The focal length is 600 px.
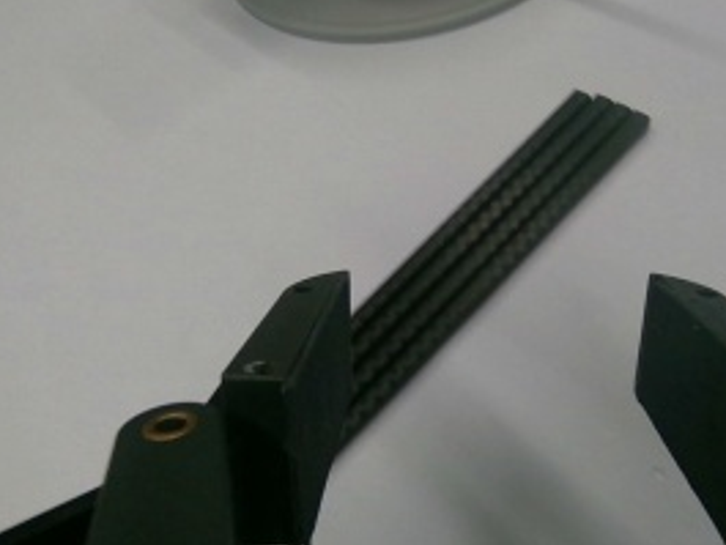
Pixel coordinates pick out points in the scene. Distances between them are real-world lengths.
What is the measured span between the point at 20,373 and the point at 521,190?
0.490 feet

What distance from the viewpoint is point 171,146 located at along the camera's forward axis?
21.6 centimetres

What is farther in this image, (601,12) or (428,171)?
(601,12)

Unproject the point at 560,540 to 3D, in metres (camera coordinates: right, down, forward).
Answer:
(0.042, 0.057, 0.121)

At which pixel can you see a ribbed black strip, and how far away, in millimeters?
(502, 225), 162 millimeters

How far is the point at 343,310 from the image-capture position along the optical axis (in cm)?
9.7

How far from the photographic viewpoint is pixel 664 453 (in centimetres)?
12.5

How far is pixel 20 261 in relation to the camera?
0.201 m

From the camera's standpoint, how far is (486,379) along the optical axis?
0.144 metres

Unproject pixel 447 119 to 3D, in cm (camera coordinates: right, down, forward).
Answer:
(2.8, -5.1, 19.4)

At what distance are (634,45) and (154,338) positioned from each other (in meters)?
0.180

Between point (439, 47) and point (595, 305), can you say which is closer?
point (595, 305)

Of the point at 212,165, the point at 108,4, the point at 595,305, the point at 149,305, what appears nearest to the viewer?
the point at 595,305

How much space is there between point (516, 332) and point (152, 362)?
9.8cm

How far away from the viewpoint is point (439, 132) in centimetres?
19.2

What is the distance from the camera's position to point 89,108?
0.238m

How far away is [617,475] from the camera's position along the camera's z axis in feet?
0.410

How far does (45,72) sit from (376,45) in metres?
0.137
